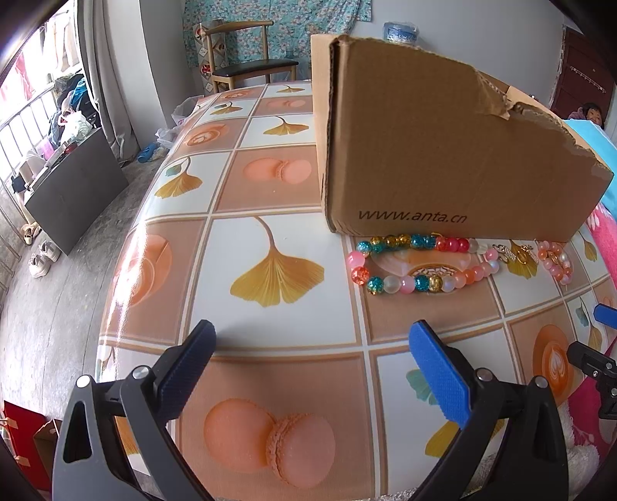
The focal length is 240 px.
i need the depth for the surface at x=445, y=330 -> 119 mm
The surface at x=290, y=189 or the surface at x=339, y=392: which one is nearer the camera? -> the surface at x=339, y=392
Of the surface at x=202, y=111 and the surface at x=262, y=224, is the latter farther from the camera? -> nope
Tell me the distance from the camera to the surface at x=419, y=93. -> 75 mm
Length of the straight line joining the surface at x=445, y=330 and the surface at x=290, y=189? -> 156 mm
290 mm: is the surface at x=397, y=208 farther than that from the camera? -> nope
